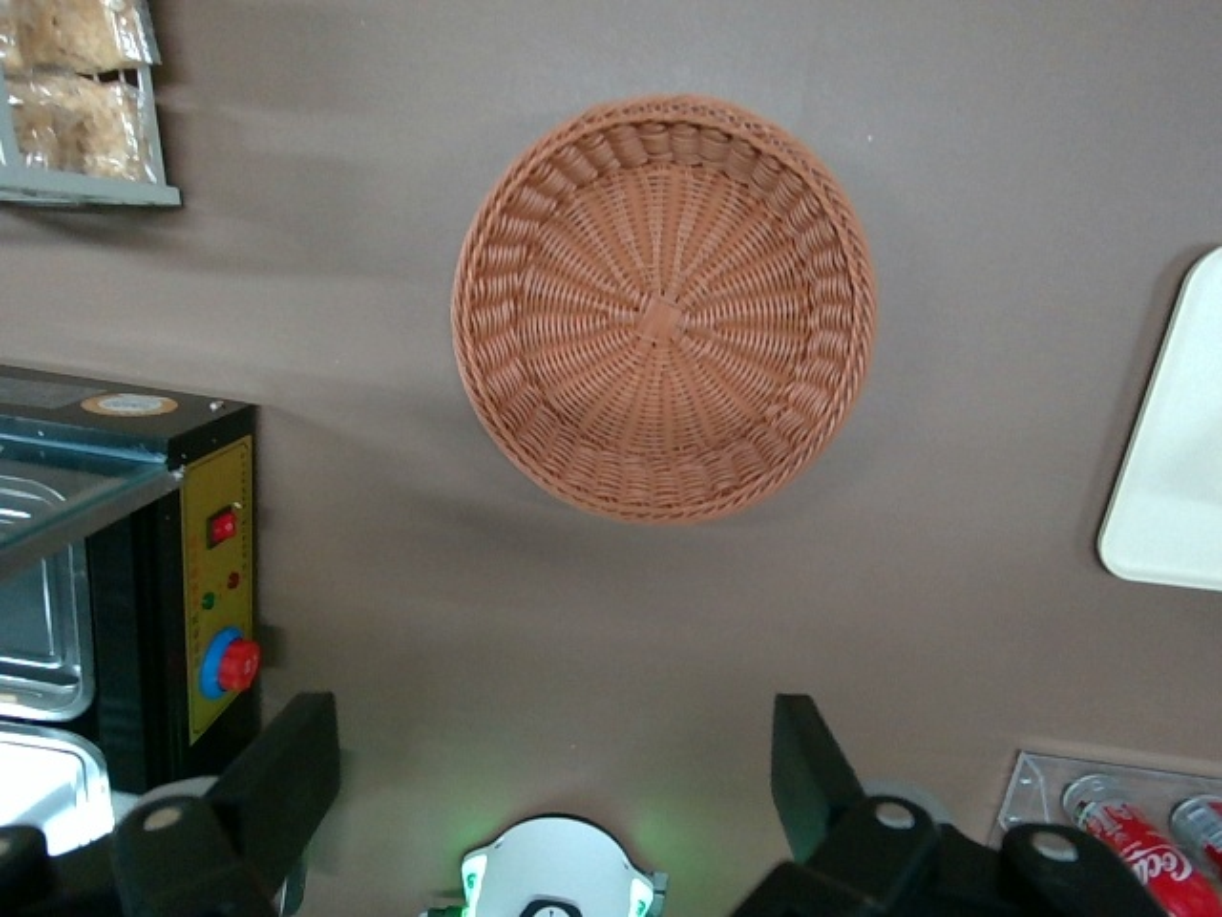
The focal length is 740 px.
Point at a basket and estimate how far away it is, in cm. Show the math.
Location: (663, 285)
Edge pixels: (663, 98), (663, 522)
Span in pixels = 522 − 98 = 424 px
Real span ≈ 28.9 cm
Distance from the camera = focal length × real span ÷ span in pixels = 740 × 28.9 ÷ 424 = 50.4 cm
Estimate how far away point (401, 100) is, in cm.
53.0
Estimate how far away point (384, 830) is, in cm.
72.7
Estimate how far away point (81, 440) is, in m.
0.494
